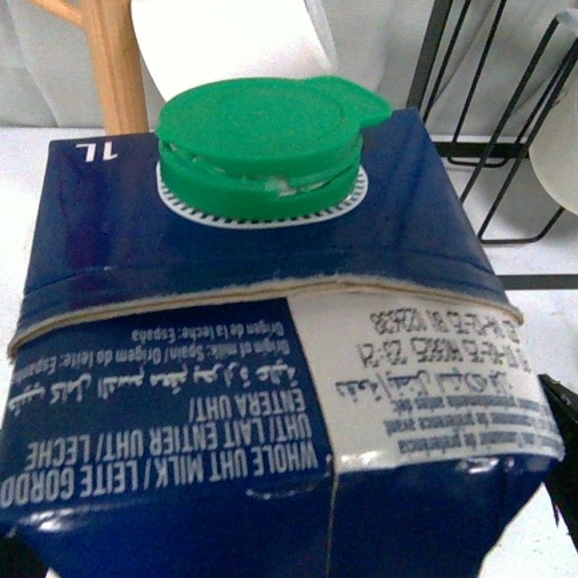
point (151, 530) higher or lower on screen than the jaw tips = Lower.
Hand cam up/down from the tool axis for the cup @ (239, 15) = Up.
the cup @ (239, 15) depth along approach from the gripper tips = 14 cm.
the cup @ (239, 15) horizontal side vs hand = Left.
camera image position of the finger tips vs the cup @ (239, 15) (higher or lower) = Lower.
